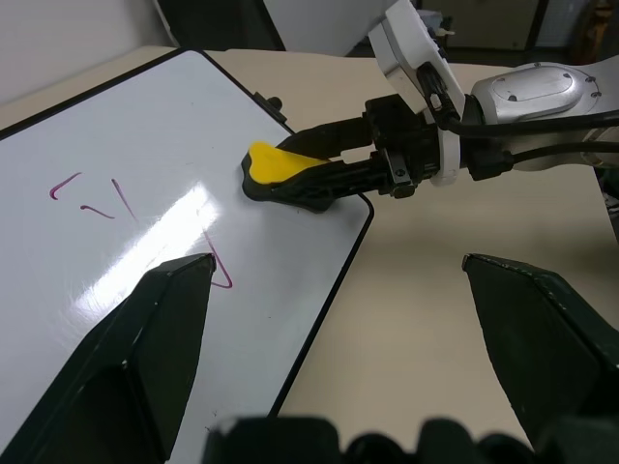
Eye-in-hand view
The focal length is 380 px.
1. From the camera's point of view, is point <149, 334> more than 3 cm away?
yep
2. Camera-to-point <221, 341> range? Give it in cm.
20.3 cm
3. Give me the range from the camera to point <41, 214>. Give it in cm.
18.5 cm
